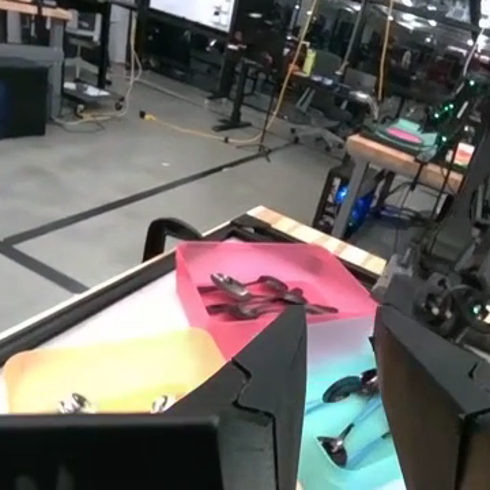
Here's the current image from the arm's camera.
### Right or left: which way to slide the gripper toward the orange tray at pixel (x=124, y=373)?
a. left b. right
a. left

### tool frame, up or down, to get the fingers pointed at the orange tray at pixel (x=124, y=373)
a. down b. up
a. down

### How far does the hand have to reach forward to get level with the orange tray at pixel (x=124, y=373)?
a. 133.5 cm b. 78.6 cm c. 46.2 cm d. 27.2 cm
d. 27.2 cm

